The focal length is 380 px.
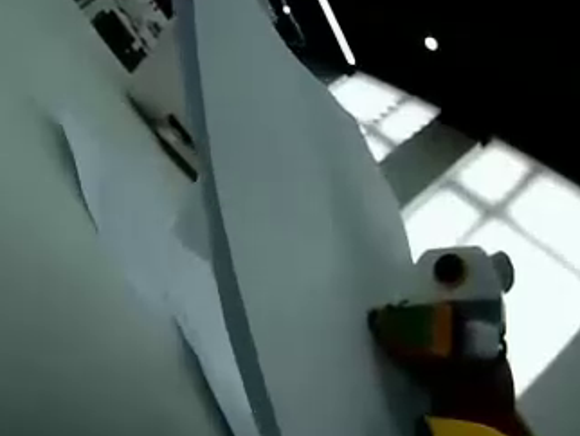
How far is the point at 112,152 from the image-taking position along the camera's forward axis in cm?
35.8

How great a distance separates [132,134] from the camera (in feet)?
1.612

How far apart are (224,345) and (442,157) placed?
347.9cm

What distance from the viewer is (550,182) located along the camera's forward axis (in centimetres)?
267.3

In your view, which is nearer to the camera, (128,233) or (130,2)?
(128,233)

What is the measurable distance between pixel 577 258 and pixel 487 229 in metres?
0.772

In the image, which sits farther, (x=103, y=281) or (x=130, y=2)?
(x=130, y=2)

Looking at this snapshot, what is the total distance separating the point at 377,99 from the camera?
170.19 inches

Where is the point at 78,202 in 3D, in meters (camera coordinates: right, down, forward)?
(-0.142, -0.012, 0.223)

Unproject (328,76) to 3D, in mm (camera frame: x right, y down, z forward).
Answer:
(473, -1997, 5119)

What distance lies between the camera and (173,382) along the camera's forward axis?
175 millimetres

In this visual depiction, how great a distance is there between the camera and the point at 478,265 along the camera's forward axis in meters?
0.252

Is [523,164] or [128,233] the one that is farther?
[523,164]

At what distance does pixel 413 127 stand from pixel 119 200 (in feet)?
12.702

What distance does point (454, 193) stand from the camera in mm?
3060

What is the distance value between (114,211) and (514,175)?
3347 millimetres

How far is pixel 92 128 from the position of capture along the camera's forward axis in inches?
13.40

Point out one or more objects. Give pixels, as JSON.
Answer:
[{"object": "sheets", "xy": [292, 276]}]
